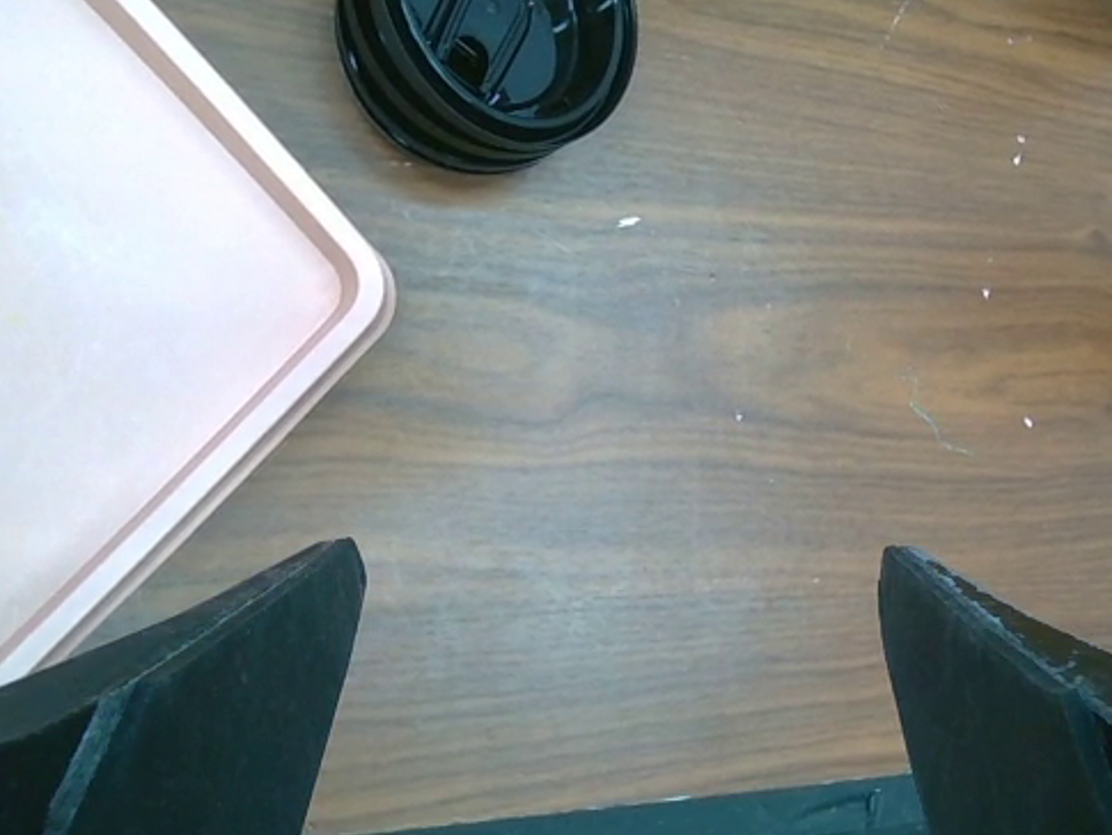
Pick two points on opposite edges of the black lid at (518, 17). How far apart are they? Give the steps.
Actual size ≈ 9.0 cm
Edges: (338, 17), (633, 17)
Size in pixels = 633 − 338 = 295 px
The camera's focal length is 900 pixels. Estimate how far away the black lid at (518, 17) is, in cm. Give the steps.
Distance = focal length × actual size ÷ size in pixels = 900 × 9.0 ÷ 295 = 27.5 cm
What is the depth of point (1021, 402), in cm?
41.7
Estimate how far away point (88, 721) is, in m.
0.080
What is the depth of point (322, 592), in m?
0.133
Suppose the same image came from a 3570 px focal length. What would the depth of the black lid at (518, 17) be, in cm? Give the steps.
Distance = focal length × actual size ÷ size in pixels = 3570 × 9.0 ÷ 295 = 108.9 cm
